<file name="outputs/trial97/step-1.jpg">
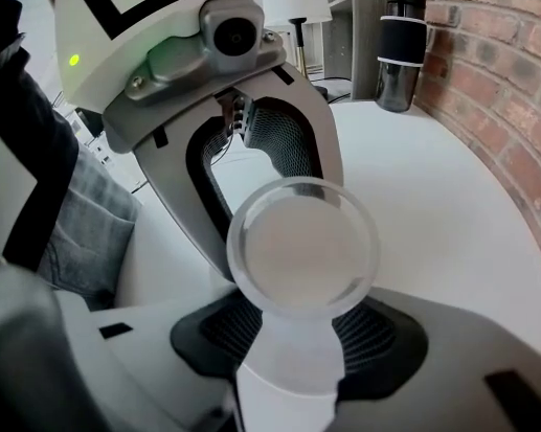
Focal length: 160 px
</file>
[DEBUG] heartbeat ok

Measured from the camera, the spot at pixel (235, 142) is 28.4 cm away.
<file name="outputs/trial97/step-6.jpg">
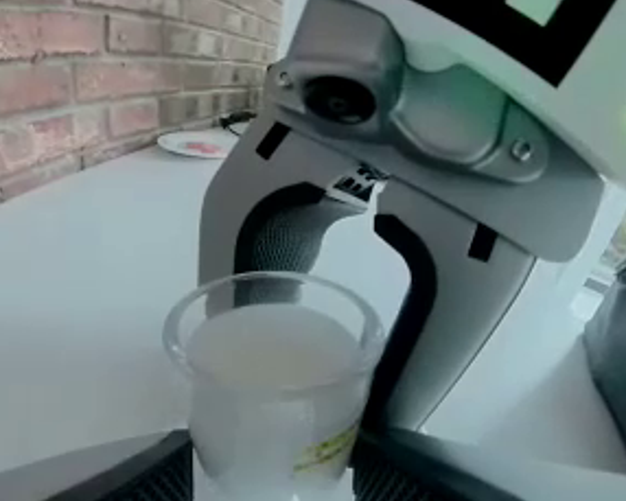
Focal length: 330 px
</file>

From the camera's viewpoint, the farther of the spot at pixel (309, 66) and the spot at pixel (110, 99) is the spot at pixel (110, 99).
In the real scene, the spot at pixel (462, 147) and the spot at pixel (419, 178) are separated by 1.8 cm, point to point.
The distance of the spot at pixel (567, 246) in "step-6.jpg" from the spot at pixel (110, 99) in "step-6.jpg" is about 50.0 cm.
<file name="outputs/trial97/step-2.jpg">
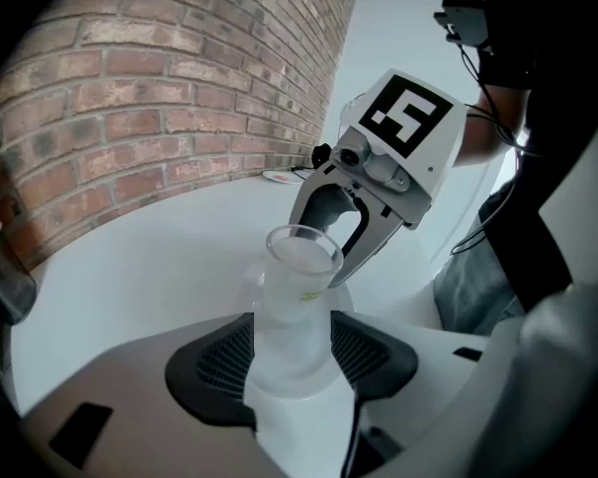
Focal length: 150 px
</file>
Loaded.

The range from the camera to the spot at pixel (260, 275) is 17.4 cm.
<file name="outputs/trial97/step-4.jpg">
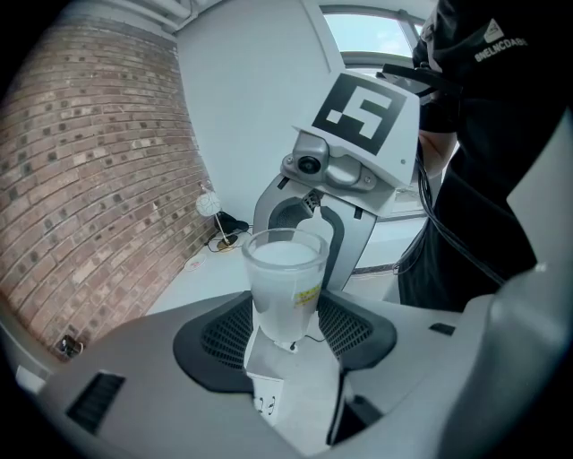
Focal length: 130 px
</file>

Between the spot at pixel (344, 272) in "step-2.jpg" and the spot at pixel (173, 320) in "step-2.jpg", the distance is 17.3 cm.
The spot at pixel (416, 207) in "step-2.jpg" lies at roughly 10.1 cm from the camera.
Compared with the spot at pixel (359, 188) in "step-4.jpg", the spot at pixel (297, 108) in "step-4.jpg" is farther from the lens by 63.3 cm.
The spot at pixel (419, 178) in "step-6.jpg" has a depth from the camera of 11.0 cm.
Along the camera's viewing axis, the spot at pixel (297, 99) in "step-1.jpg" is 9.2 cm out.
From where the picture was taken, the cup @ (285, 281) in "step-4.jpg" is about 8.1 cm away.
